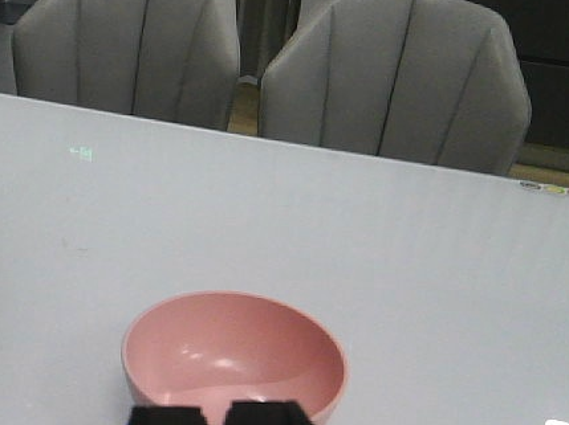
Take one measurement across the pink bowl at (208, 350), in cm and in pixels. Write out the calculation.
True size ~ 13.3 cm
Opposite edges: (124, 370), (341, 351)
Size in the image = sqrt((341 - 124)**2 + (370 - 351)**2) = 218 px
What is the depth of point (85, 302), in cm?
52.1
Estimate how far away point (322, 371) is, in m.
0.406
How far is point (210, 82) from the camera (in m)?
1.259
